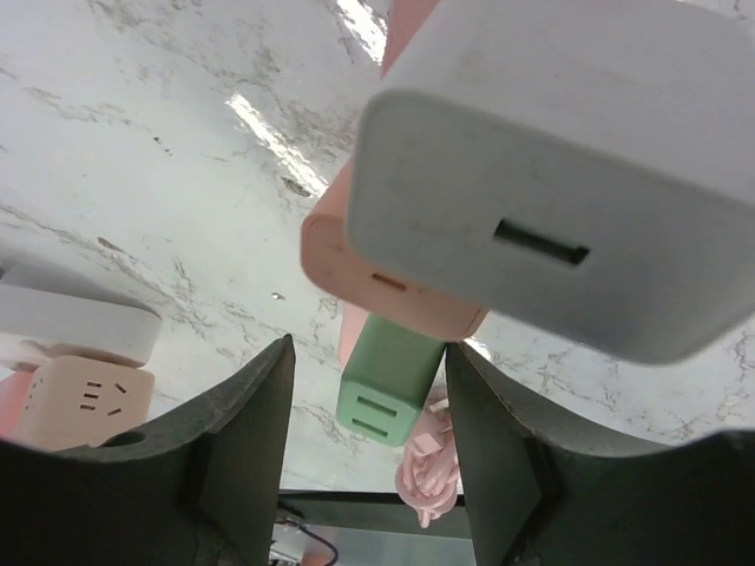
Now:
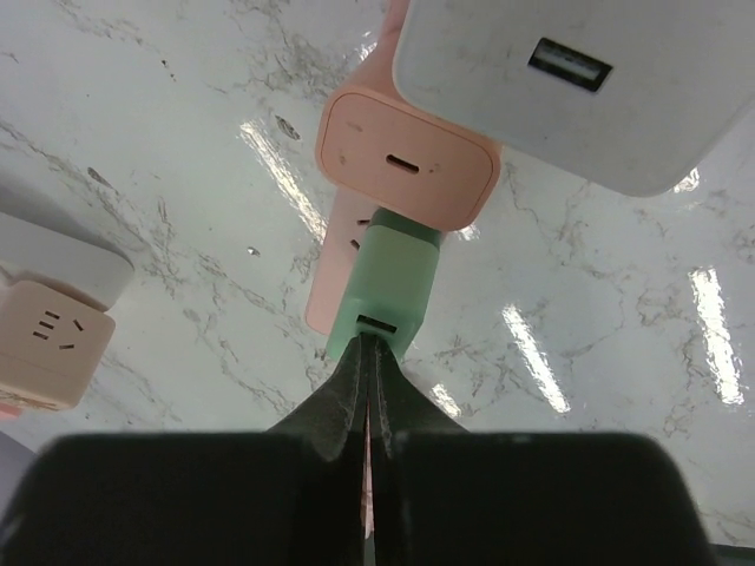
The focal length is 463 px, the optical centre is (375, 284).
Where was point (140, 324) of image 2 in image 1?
[176, 363]
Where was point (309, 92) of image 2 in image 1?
[314, 153]
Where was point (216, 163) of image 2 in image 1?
[227, 224]
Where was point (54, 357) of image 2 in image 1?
[105, 425]
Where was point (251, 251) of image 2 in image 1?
[276, 296]
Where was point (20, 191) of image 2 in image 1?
[36, 263]
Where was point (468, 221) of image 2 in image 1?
moved
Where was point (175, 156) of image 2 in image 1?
[183, 221]
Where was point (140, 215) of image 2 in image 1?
[159, 273]
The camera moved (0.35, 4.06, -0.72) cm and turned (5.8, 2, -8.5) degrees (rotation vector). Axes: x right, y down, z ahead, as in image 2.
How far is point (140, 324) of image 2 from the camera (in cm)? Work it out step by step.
In image 1: (176, 363)
Lens distortion: small
Without the rotation = (176, 363) rotated by (-5.8, -2, 8.5) degrees = (139, 381)
Disparity in y = 381 - 324 = 57 px
Pixels from centre = 381 - 284 = 97 px
Depth = (focal length * move down - pixels from centre * move ahead) / disparity = (463 * 4.06 - 97 * (-0.72)) / 57 = (1879.78 - (-69.84)) / 57 = 1949.62 / 57 = 34.2 cm
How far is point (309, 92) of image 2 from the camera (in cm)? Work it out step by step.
In image 1: (314, 153)
Lens distortion: small
Without the rotation = (314, 153) rotated by (-5.8, -2, 8.5) degrees = (315, 193)
Disparity in y = 193 - 92 = 101 px
Pixels from centre = 193 - 284 = -91 px
Depth = (focal length * move down - pixels from centre * move ahead) / disparity = (463 * 4.06 - (-91) * (-0.72)) / 101 = (1879.78 - 65.52) / 101 = 1814.26 / 101 = 18.0 cm
